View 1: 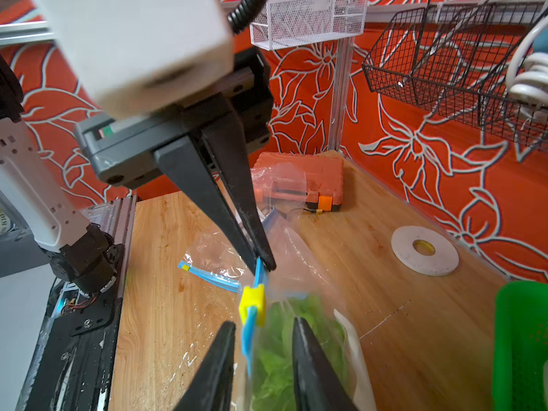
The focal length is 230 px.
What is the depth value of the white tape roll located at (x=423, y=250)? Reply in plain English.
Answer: Roughly 0.510 metres from the viewpoint.
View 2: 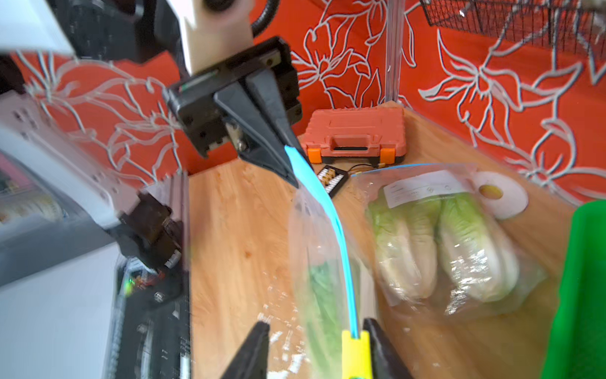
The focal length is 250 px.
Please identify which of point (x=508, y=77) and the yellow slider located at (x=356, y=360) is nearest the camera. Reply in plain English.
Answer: Going with the yellow slider located at (x=356, y=360).
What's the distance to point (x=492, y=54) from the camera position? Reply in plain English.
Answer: I'd say 0.521 metres.
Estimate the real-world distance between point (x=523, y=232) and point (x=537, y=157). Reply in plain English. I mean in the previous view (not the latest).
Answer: About 0.131 metres, straight-line.
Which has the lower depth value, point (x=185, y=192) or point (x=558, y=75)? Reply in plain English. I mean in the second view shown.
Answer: Looks like point (x=558, y=75).
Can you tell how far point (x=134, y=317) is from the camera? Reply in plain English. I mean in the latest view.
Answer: It's 0.465 metres away.
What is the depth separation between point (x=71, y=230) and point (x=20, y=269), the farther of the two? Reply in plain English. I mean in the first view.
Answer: That's about 0.149 metres.
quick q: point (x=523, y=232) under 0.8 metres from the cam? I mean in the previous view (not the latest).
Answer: yes
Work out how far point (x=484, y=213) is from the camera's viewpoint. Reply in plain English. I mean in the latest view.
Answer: 0.358 metres from the camera.
